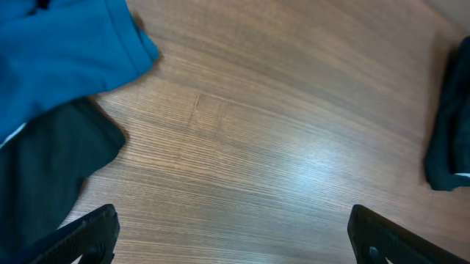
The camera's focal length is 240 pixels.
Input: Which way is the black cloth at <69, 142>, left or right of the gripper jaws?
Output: left
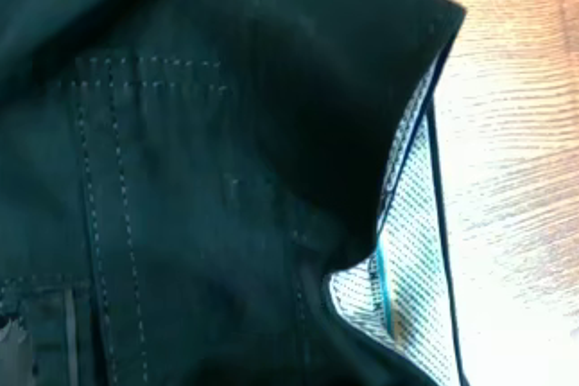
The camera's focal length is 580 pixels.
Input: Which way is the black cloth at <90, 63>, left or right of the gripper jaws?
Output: left
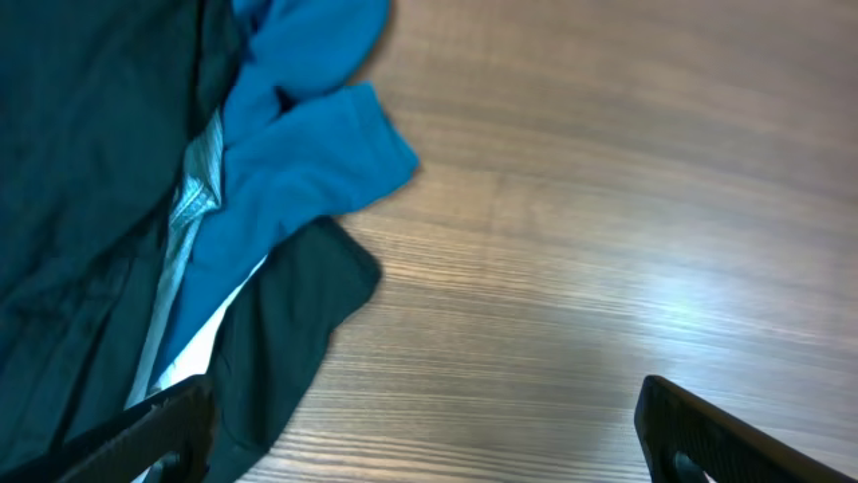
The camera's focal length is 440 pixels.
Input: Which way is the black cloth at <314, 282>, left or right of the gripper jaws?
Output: left
